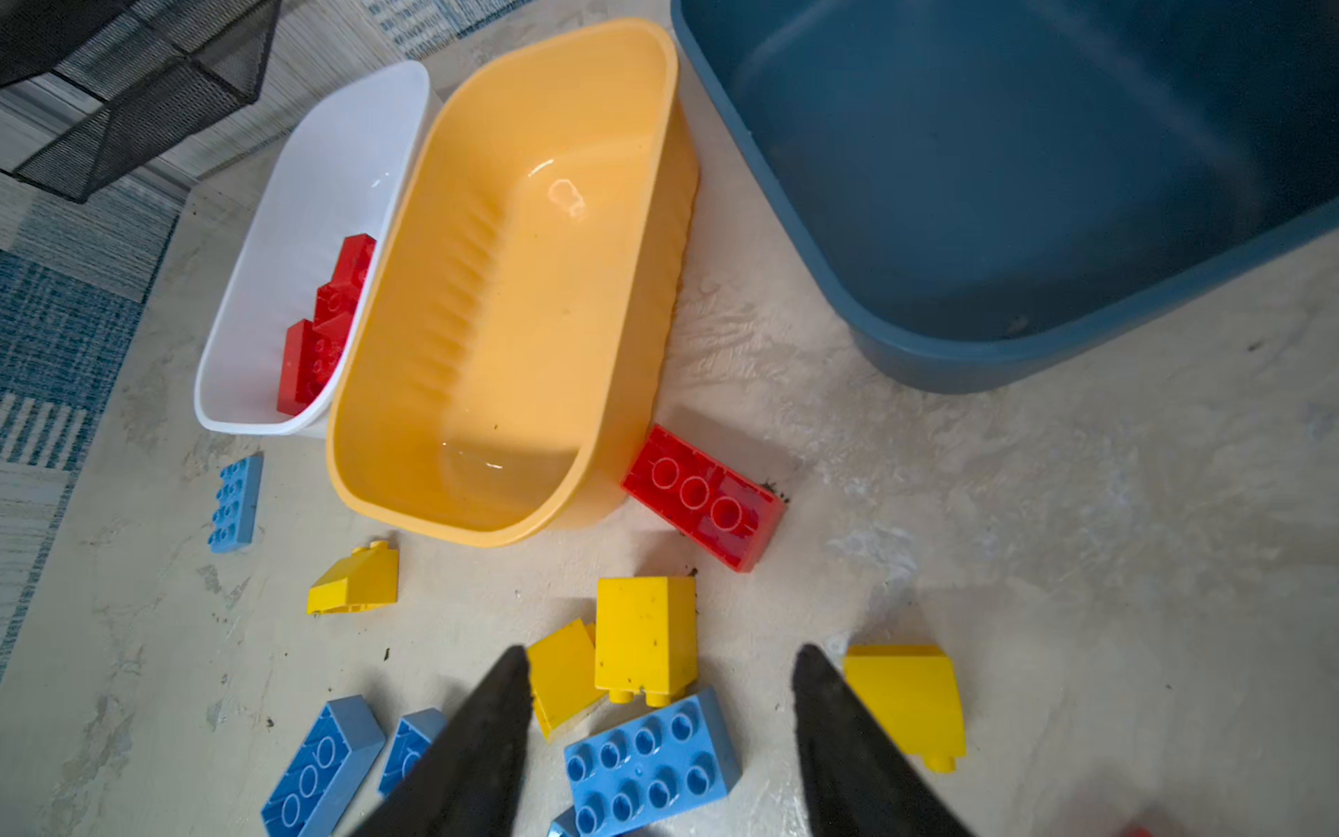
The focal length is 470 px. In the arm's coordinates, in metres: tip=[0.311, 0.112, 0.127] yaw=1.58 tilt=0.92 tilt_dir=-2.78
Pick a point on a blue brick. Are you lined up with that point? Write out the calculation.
Blue brick: pixel (649, 768)
Spot straight below the gripper: (774, 644)
Offset right in the image ≈ -0.047 m
Offset up in the image ≈ -0.040 m
Image right, in the arm's axes = (cos(yaw), sin(yaw)) = (cos(1.58), sin(1.58)) = (-0.009, 1.000)
Image up, in the arm's axes = (-sin(yaw), cos(yaw)) = (-1.000, -0.009)
Move = offset right × image right + offset up × image up = -0.047 × (-0.009, 1.000) + (-0.040) × (-1.000, -0.009) = (0.040, -0.047) m
New position = tip + move = (0.311, 0.112) + (0.040, -0.047) = (0.351, 0.065) m
Distance to move = √(0.040² + (-0.047)²) = 0.062 m
Lined up (within 0.02 m)? 0.062 ≥ 0.02, so no
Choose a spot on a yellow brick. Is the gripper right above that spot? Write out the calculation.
Yellow brick: pixel (646, 637)
Spot straight below the gripper: (774, 644)
Offset right in the image ≈ -0.042 m
Offset up in the image ≈ 0.004 m
Image right, in the arm's axes = (cos(yaw), sin(yaw)) = (cos(1.58), sin(1.58)) = (-0.009, 1.000)
Image up, in the arm's axes = (-sin(yaw), cos(yaw)) = (-1.000, -0.009)
Move = offset right × image right + offset up × image up = -0.042 × (-0.009, 1.000) + 0.004 × (-1.000, -0.009) = (-0.004, -0.042) m
New position = tip + move = (0.311, 0.112) + (-0.004, -0.042) = (0.307, 0.070) m
Distance to move = √((-0.004)² + (-0.042)²) = 0.042 m
Lined up (within 0.02 m)? 0.042 ≥ 0.02, so no
